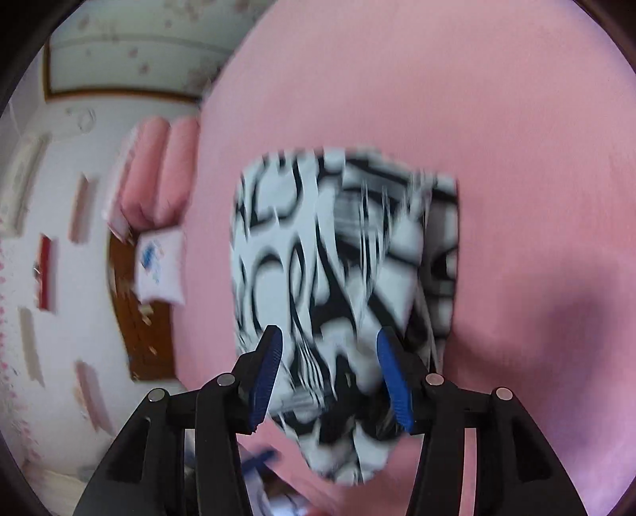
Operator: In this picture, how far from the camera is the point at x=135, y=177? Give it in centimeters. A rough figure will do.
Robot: about 103 cm
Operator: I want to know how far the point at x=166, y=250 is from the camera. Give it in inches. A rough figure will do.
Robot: about 44 in
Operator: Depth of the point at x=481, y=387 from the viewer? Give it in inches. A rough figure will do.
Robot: about 6 in
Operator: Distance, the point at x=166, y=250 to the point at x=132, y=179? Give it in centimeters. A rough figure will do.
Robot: about 51 cm
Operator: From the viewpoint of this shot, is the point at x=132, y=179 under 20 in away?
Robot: no
